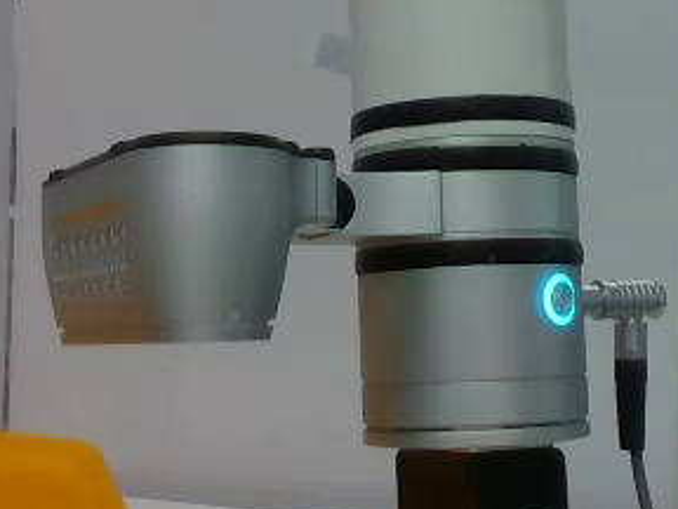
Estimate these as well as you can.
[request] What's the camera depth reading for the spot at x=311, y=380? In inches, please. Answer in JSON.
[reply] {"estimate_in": 33.8}
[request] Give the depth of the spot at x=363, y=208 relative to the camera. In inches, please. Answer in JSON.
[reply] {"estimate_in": 15.2}
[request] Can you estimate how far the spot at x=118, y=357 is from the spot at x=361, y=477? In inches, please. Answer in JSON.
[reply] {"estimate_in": 6.5}
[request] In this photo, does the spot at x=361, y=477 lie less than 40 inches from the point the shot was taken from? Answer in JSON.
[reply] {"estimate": true}
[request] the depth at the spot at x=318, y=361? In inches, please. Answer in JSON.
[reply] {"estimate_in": 33.7}
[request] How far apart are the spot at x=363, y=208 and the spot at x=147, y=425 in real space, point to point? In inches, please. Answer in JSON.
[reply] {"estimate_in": 20.6}
